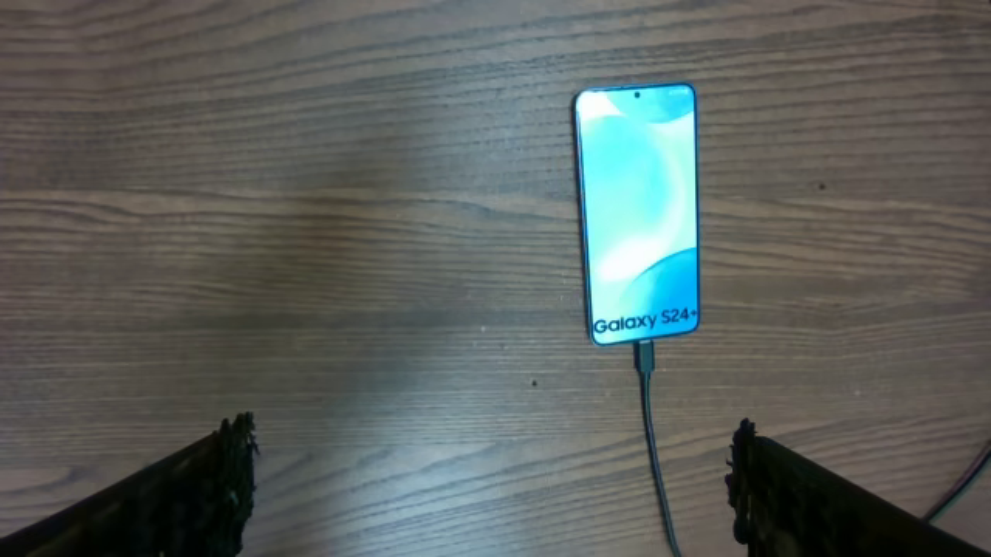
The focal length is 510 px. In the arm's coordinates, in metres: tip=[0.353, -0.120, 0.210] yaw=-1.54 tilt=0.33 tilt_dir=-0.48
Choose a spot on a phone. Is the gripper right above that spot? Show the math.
Phone: pixel (635, 118)
Where the gripper would land: (435, 273)
Gap right in the picture ≈ 0.117 m
Gap up in the picture ≈ 0.093 m
Picture right, in the arm's axes = (cos(yaw), sin(yaw)) = (cos(-1.54), sin(-1.54)) = (0.031, -1.000)
Picture up, in the arm's axes = (-sin(yaw), cos(yaw)) = (1.000, 0.031)
Move = gap right × picture right + gap up × picture up = 0.117 × (0.031, -1.000) + 0.093 × (1.000, 0.031) = (0.097, -0.114) m
Goal = tip + move = (0.353, -0.120) + (0.097, -0.114) = (0.450, -0.234) m
Length of the move = √(0.097² + (-0.114)²) = 0.150 m
Lined up (within 0.02 m)? 0.150 ≥ 0.02, so no
